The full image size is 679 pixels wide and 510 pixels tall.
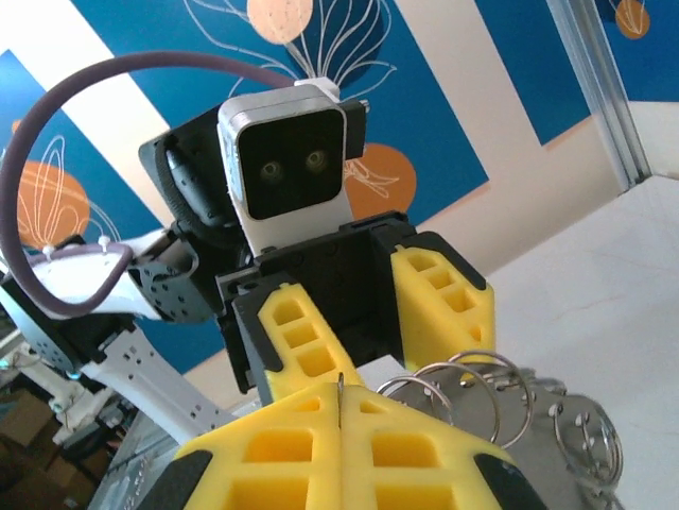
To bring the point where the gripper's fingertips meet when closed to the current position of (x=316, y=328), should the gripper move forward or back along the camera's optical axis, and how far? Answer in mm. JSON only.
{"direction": "forward", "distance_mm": 47}

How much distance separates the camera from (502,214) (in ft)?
2.56

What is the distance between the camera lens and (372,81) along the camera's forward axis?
0.68 m

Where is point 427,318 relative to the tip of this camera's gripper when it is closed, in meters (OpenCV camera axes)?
(0.031, -0.011, 0.056)

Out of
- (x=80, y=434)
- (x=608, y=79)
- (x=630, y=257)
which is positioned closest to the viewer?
(x=630, y=257)

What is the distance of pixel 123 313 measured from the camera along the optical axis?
18.38 inches

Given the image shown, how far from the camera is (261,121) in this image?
14.1 cm

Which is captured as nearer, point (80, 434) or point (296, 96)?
point (296, 96)

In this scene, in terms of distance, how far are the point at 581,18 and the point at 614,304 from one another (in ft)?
1.47

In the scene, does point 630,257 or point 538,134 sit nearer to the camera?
point 630,257

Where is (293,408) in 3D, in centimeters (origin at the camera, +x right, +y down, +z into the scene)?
(-0.8, 2.9, 7.8)

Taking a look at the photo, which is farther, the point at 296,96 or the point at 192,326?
the point at 192,326

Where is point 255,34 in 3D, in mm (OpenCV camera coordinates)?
(-128, -344, 646)

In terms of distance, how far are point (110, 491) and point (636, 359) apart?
1.01 meters

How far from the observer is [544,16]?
0.67m

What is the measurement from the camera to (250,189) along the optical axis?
0.513 ft

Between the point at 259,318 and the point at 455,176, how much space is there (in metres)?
0.67

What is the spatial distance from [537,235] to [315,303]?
73.8 centimetres

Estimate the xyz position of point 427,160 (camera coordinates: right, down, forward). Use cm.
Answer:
(15.8, -16.6, 73.6)

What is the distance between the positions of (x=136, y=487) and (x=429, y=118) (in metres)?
0.92

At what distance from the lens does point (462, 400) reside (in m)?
0.12

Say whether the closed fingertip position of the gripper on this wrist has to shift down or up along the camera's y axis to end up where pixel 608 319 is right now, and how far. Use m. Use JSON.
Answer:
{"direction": "down", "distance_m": 0.049}

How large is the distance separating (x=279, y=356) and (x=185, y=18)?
671mm

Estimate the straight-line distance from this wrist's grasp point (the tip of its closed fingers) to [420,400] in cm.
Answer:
4.2

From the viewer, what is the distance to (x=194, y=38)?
0.64 meters

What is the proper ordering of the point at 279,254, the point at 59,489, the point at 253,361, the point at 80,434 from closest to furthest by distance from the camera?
the point at 253,361 → the point at 279,254 → the point at 80,434 → the point at 59,489

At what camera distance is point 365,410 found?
80 mm
